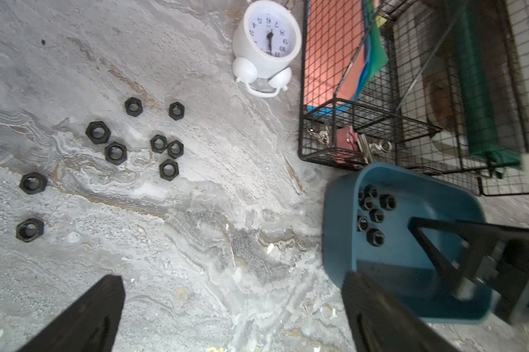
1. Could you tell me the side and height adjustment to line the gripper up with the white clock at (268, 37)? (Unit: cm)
Right: 5 cm and up: 7 cm
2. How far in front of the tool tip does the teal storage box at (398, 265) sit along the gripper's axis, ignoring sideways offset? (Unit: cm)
About 17 cm
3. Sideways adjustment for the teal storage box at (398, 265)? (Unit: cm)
Right: 24 cm
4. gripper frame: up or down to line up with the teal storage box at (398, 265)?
Down
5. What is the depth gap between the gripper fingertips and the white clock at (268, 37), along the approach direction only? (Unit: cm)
About 28 cm
